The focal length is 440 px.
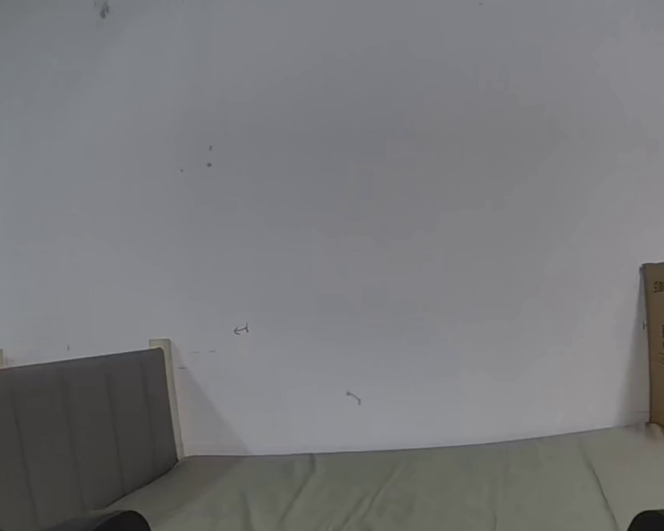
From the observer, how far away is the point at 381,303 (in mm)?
1265

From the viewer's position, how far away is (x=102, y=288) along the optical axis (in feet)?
4.691

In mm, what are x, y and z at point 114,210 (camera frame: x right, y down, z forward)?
(-773, -205, 1454)

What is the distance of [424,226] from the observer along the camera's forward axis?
1.266m

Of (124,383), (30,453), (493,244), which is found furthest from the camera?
(493,244)

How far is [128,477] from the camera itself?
0.986 meters

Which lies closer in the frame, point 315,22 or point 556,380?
point 556,380

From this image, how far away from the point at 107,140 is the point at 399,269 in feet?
3.835

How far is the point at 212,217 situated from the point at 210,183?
0.113 m

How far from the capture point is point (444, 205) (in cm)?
126.2

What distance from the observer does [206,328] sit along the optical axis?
4.431 ft

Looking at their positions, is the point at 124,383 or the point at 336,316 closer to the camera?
the point at 124,383

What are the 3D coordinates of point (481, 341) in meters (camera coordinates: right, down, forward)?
(0.429, 0.216, 1.200)

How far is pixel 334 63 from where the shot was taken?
137.7cm

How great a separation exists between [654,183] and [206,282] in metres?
1.471

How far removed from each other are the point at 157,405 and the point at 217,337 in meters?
0.280

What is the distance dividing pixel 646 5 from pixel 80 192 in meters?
2.221

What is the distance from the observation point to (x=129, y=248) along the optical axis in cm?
142.7

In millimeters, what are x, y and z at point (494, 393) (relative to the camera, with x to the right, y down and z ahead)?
(466, 368, 1176)

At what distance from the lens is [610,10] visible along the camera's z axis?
1.221 m

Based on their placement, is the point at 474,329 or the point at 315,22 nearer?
the point at 474,329

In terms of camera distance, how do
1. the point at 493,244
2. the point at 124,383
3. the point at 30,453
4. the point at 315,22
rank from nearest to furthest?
the point at 30,453 → the point at 124,383 → the point at 493,244 → the point at 315,22

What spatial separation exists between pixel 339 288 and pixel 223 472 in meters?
0.623
